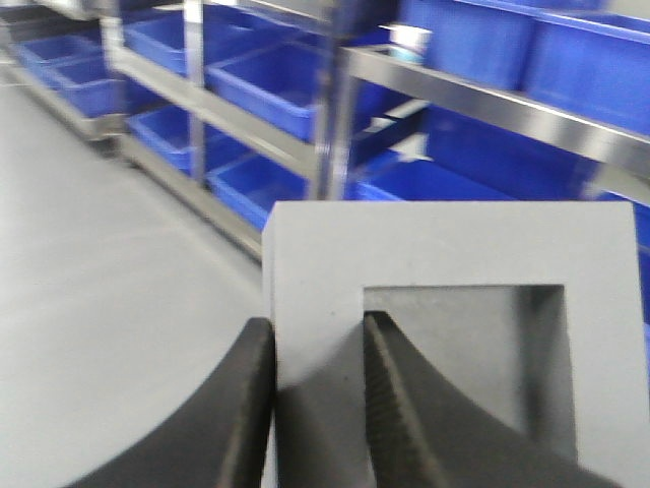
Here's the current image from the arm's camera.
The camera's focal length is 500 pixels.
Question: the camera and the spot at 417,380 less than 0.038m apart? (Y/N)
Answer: N

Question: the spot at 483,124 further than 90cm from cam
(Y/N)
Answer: Y

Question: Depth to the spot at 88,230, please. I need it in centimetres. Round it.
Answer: 197cm

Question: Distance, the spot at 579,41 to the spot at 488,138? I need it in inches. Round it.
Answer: 20in

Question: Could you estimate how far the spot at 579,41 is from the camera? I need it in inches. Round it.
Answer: 37in

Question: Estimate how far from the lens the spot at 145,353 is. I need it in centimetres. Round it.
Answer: 145cm

